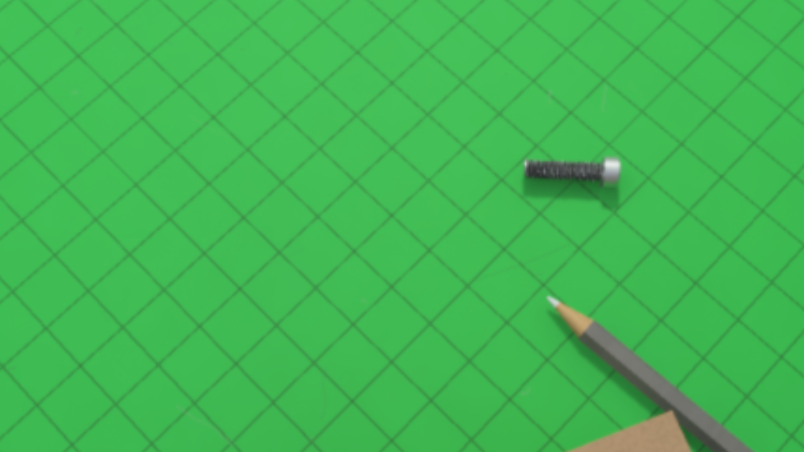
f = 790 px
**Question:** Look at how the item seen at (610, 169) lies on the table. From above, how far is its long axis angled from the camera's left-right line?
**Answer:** 4 degrees

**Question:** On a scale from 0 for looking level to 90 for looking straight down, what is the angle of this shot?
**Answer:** 70 degrees

